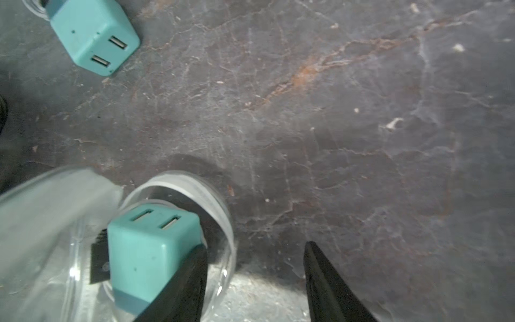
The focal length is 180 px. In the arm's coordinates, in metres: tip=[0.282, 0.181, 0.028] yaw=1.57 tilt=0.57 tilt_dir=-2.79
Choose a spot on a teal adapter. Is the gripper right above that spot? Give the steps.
Teal adapter: pixel (154, 235)
Spot straight below the gripper: (260, 244)
Gap right in the picture ≈ -0.042 m
Gap up in the picture ≈ 0.016 m
Picture right, in the arm's axes = (cos(yaw), sin(yaw)) = (cos(1.57), sin(1.57)) = (0.001, 1.000)
Picture up, in the arm's axes = (-sin(yaw), cos(yaw)) = (-1.000, 0.001)
Move = gap right × picture right + gap up × picture up = -0.042 × (0.001, 1.000) + 0.016 × (-1.000, 0.001) = (-0.016, -0.042) m
Goal = tip + move = (0.282, 0.181) + (-0.016, -0.042) = (0.266, 0.139) m
Distance to move = √((-0.016)² + (-0.042)²) = 0.045 m
Lined up (within 0.02 m)? 0.045 ≥ 0.02, so no
